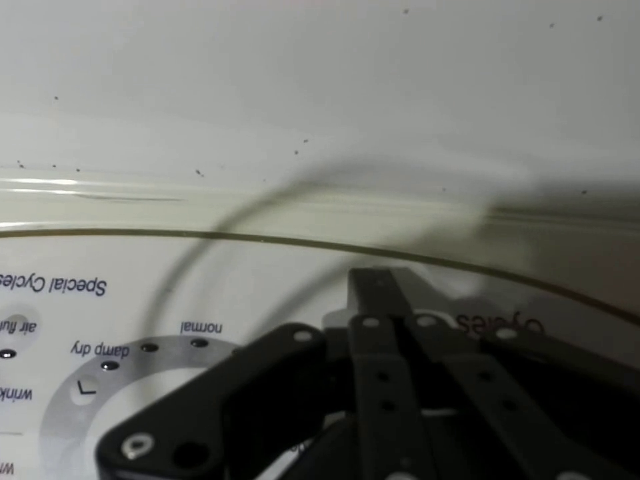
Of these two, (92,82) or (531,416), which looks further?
(92,82)

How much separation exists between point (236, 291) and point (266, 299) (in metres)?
0.01

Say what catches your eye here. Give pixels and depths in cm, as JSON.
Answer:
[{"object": "panel", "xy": [57, 260], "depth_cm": 17.7}]

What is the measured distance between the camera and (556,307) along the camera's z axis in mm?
183

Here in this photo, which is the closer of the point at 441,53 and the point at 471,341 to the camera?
the point at 471,341

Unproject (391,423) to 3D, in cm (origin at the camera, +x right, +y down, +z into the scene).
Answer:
(1.2, 3.2, 8.5)

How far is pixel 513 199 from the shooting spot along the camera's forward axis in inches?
7.87

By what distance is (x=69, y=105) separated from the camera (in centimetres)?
17.8

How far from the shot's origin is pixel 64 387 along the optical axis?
0.16 meters

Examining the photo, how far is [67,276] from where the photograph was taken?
6.90 inches

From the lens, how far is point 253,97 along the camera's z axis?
176mm

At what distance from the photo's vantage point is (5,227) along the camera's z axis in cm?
18.2

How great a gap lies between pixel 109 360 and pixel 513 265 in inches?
5.93

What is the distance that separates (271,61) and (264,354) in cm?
10.5

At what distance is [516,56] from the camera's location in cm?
16.8

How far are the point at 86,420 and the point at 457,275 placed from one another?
139 millimetres

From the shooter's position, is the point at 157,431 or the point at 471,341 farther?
the point at 471,341

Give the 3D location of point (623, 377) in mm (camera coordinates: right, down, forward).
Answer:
(64, 29, 108)
